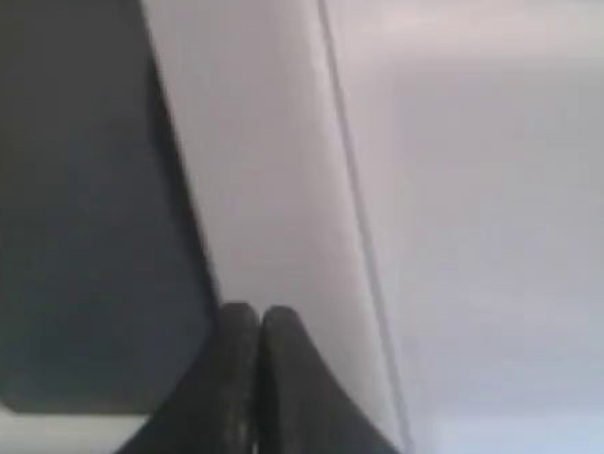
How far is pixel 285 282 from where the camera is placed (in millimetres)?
262

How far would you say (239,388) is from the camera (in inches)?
3.49

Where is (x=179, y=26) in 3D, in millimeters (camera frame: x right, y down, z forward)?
(-43, -71, 230)

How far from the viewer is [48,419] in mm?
324

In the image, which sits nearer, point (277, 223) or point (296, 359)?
point (296, 359)

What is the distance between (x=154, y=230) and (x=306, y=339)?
0.185m

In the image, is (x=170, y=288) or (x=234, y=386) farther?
(x=170, y=288)

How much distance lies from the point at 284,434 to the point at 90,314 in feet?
0.790

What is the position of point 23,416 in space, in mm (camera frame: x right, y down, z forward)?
(-134, 91, 326)

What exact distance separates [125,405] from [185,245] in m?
0.090

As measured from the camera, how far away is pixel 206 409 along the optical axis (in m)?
0.083

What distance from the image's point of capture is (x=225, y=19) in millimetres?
226

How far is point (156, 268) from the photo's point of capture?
285 mm

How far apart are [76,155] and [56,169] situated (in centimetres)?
1.2

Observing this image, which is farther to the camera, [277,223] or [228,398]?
[277,223]

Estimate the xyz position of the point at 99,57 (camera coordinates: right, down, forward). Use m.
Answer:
(-0.079, -0.066, 0.255)

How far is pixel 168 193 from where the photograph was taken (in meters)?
0.270

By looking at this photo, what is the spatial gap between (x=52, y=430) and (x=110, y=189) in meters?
0.126

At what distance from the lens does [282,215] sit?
25.1 centimetres

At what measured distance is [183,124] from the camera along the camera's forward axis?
0.246 m

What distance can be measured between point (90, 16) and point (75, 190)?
0.074 metres
